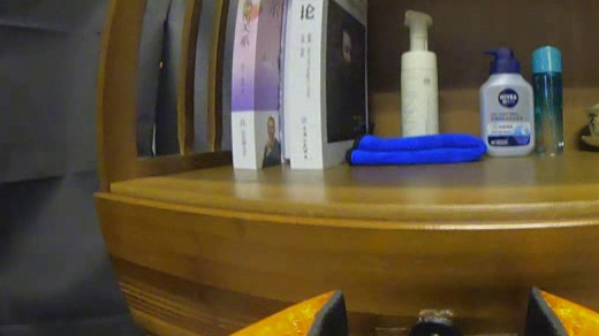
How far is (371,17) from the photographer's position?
53.0cm

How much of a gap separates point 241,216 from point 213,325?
0.341 feet

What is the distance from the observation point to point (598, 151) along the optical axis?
1.158ft

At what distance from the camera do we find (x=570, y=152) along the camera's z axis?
366mm

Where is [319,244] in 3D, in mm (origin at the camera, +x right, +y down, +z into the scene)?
(9, 47, 201)

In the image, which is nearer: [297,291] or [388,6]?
[297,291]

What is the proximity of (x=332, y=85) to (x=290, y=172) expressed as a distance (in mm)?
110

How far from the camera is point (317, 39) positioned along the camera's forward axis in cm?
34.4

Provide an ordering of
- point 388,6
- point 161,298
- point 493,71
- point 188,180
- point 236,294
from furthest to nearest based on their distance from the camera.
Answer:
point 388,6
point 493,71
point 188,180
point 161,298
point 236,294

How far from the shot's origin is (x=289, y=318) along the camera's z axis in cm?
13.3

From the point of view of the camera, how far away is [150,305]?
279mm

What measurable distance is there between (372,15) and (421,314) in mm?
502

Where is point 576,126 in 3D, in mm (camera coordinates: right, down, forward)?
(370, -65, 408)

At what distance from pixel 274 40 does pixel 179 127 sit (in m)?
0.143

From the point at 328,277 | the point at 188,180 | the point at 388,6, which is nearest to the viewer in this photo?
the point at 328,277

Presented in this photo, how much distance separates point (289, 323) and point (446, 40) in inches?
19.51

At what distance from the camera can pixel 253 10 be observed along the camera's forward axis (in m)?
0.365

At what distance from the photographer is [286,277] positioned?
0.706 ft

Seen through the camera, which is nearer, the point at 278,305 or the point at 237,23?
the point at 278,305

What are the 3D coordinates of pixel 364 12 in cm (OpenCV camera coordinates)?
(7.5, -24.2, 47.1)

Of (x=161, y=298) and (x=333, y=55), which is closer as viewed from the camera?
(x=161, y=298)

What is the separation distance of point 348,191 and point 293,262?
2.62 inches

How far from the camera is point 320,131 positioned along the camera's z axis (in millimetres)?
353
